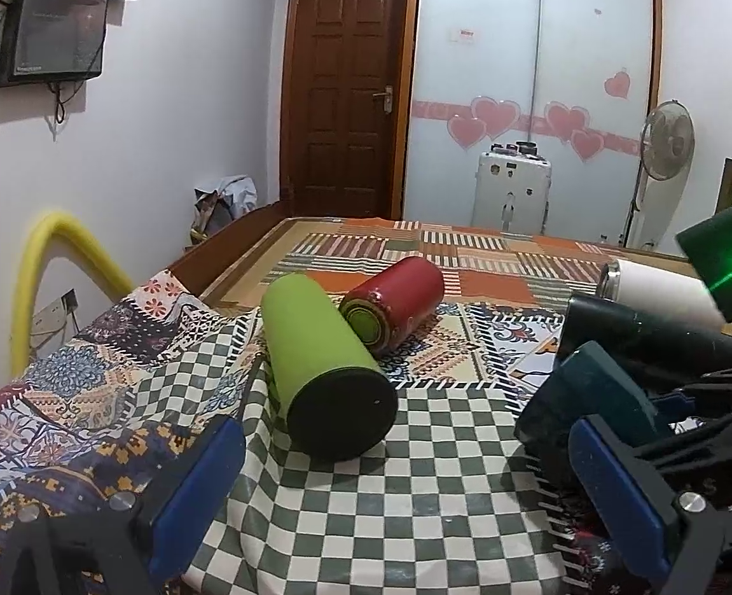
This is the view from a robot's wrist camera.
Operator: How much farther from the viewer is the spot at (347, 419) than the spot at (351, 584)?
Robot: About 0.07 meters
Operator: Please compute the straight-line distance between the spot at (502, 128) and the spot at (351, 584).
Robot: About 2.27 meters
Operator: How far from the camera would you say the spot at (502, 128) is?
Robot: About 1.98 meters
